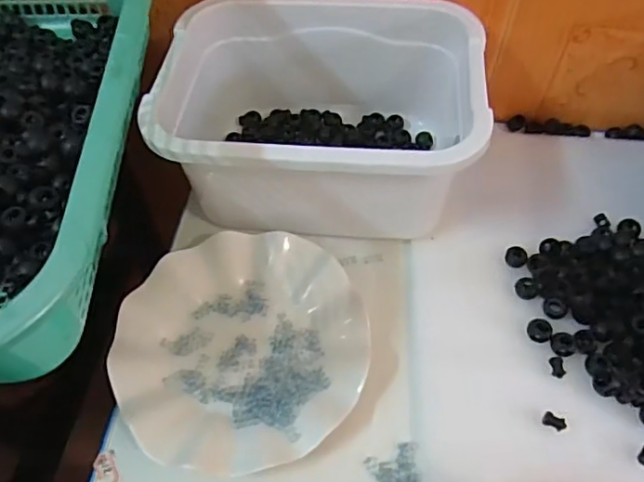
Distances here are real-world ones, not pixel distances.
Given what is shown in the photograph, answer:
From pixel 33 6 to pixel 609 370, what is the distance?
1.796 feet

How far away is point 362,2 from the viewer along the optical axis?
470mm

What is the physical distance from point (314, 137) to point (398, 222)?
13.2cm

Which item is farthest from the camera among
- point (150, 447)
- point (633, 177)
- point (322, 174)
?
point (633, 177)

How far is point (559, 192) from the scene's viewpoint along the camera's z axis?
50.4 cm

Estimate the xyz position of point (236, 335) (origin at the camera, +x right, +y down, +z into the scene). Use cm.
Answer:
(-6.6, 7.3, 42.5)

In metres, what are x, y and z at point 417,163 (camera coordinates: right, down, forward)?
(0.066, -0.053, 0.376)

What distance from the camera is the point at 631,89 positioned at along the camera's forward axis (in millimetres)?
524

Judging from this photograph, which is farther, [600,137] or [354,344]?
[600,137]

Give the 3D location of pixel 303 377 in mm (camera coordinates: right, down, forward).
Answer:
(-13, 99, 399)

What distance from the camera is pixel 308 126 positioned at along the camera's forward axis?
53.6cm

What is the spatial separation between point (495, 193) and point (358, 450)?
25.8 centimetres

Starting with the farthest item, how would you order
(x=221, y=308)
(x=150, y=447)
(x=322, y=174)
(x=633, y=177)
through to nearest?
(x=633, y=177)
(x=221, y=308)
(x=322, y=174)
(x=150, y=447)

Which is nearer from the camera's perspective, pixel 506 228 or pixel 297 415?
pixel 297 415

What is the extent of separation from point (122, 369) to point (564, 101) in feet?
1.538

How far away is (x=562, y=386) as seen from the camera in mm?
393

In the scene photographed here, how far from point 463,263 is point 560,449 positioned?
155mm

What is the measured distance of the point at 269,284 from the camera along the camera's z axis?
1.462ft

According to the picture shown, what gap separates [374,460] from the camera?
1.232 feet

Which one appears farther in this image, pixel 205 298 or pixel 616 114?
pixel 616 114

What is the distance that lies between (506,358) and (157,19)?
0.426 metres

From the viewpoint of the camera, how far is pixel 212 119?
523mm

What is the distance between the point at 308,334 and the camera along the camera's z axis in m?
0.421
